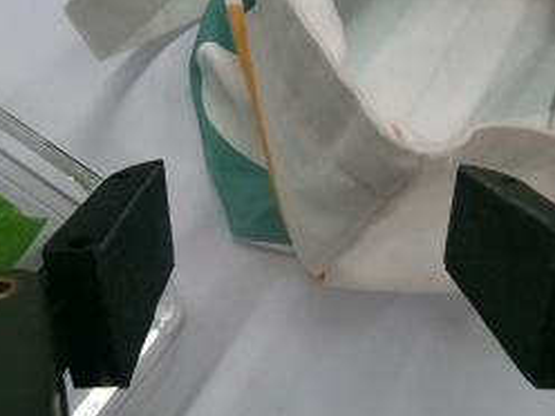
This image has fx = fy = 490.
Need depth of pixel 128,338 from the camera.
8.4 cm

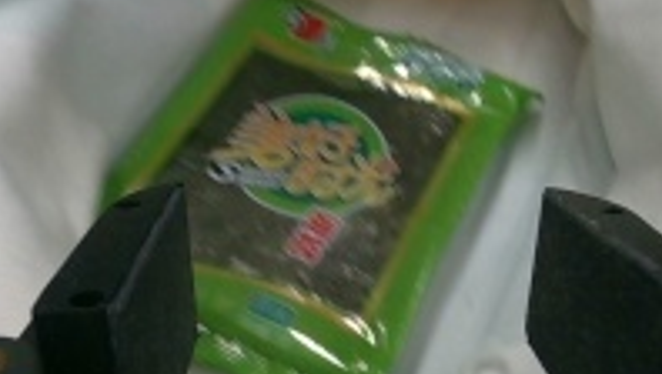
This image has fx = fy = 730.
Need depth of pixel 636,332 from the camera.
8.4 cm

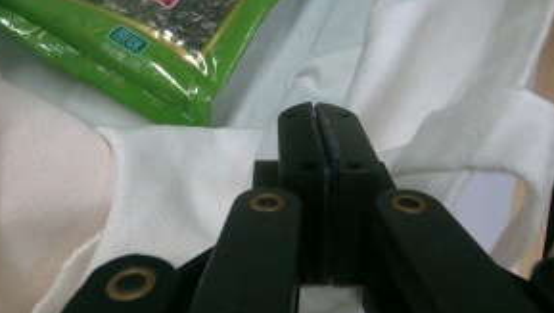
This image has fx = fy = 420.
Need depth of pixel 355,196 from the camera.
8.4 cm

